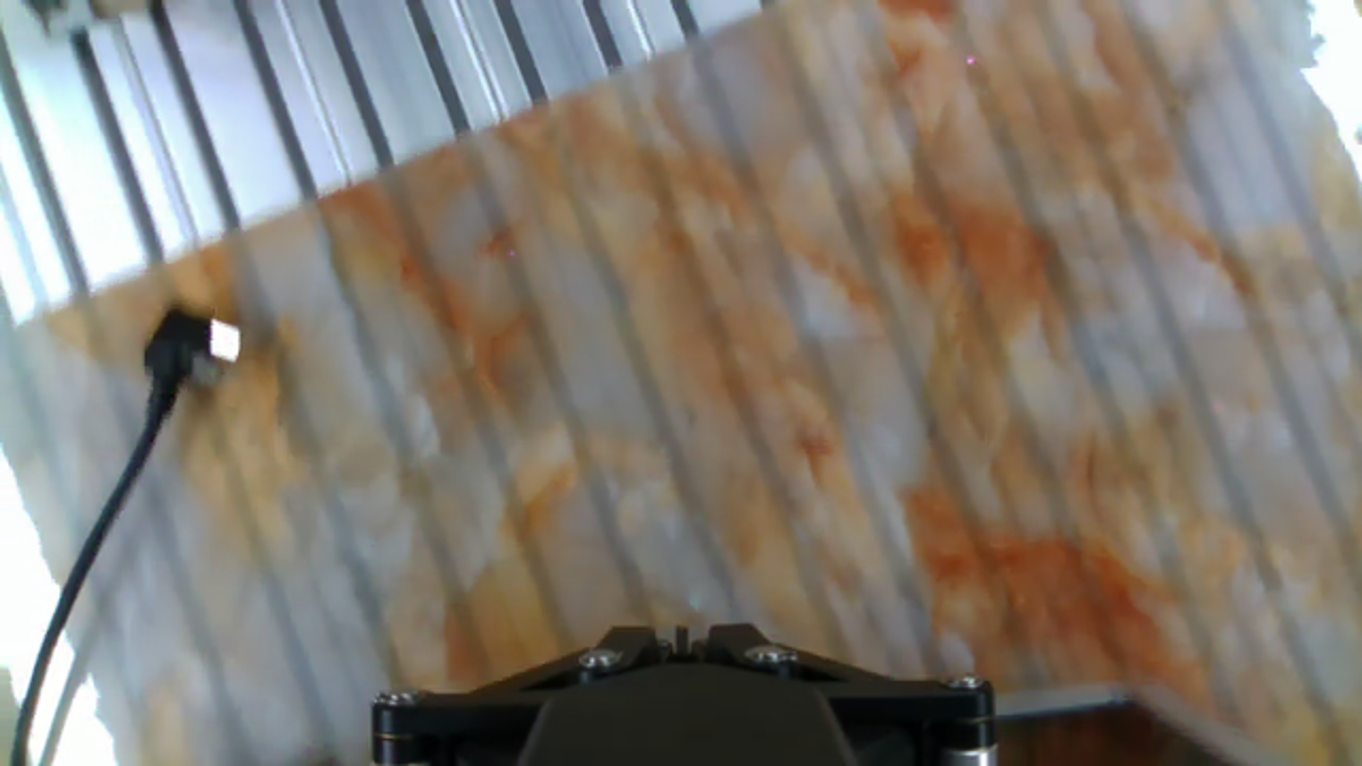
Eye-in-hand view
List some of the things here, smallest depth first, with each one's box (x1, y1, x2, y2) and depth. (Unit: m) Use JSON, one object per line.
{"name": "black cable", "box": [11, 309, 238, 766], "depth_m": 0.439}
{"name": "corrugated metal panel", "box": [0, 0, 685, 321], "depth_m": 0.474}

